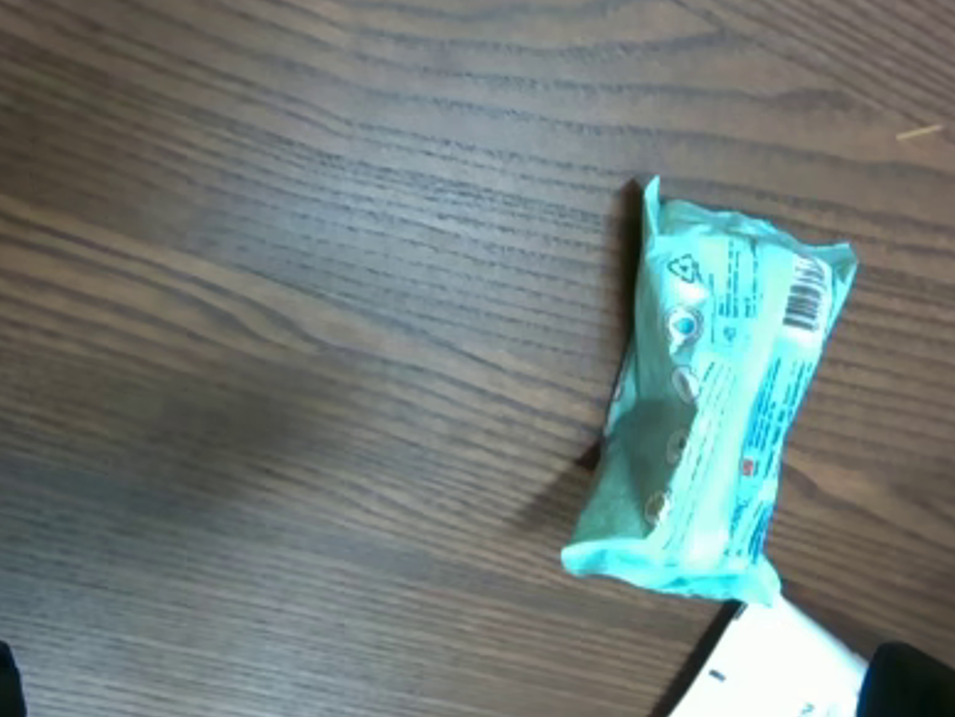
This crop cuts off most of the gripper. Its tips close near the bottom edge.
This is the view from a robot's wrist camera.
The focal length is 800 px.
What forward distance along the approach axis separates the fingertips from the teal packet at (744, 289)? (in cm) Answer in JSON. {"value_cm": 16.1}
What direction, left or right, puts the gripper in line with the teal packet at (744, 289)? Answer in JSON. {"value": "right"}
